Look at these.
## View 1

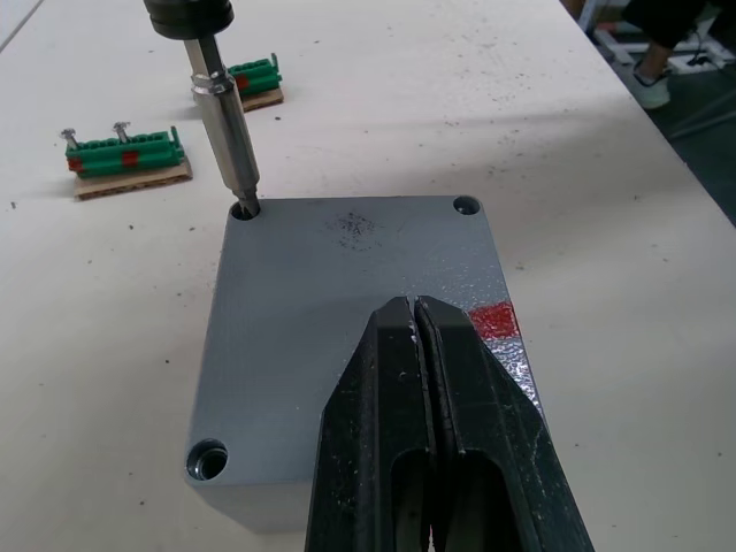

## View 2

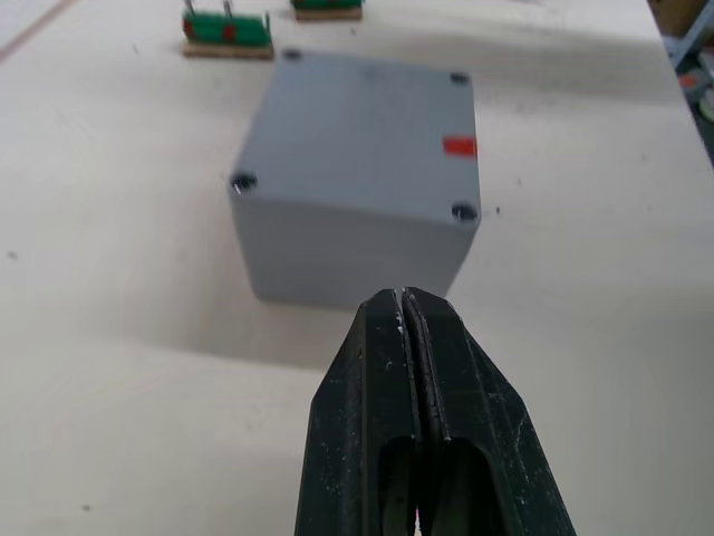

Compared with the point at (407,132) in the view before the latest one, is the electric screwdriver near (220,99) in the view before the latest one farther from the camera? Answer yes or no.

no

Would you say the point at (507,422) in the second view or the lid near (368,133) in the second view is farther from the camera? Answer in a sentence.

Of the two, the point at (507,422) in the second view and the lid near (368,133) in the second view, the farther is the lid near (368,133) in the second view.

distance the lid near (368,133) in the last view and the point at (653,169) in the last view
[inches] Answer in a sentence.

The vector from the lid near (368,133) in the last view to the point at (653,169) in the last view has a length of 7.2 inches.

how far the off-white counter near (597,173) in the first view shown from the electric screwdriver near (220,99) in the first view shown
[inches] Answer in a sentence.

As the crow flies, the off-white counter near (597,173) in the first view shown to the electric screwdriver near (220,99) in the first view shown is 7.9 inches.

